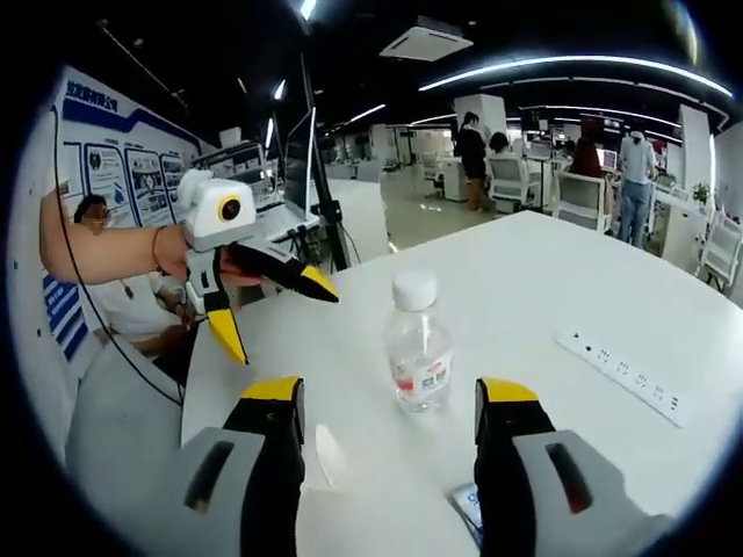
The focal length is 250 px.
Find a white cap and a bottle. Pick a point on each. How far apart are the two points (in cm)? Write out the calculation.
White cap: at (413, 287), depth ≈ 16.9 cm
Bottle: at (416, 335), depth ≈ 18.1 cm
Gap across the image ≈ 3.8 cm
Depth gap = 18.1 − 16.9 = 1.2 cm
Distance = √(gap across the image² + depth gap²) = √(3.8² + 1.2²) = 4.0 cm
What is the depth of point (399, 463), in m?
0.193
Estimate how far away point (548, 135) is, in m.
2.380
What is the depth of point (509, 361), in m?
0.288
